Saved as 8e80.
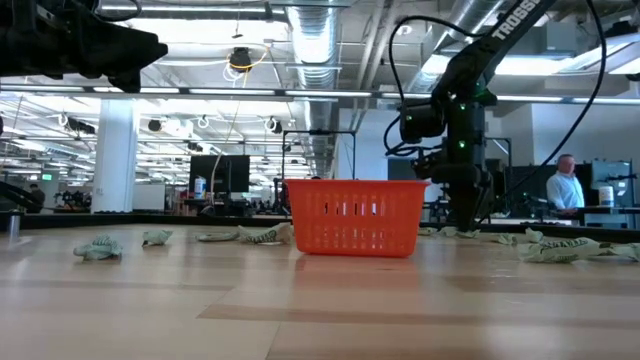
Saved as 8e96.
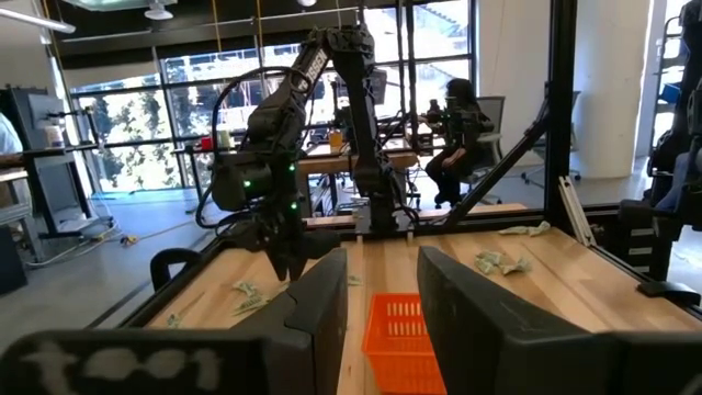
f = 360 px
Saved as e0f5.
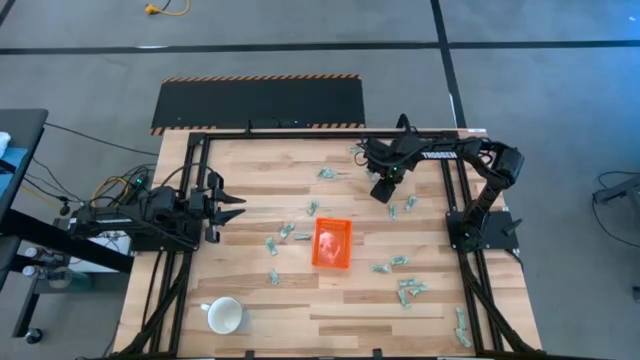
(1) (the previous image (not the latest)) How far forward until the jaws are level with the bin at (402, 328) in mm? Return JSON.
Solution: {"answer_mm": 256}
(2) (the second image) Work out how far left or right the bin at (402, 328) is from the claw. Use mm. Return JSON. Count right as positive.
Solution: {"right_mm": 49}
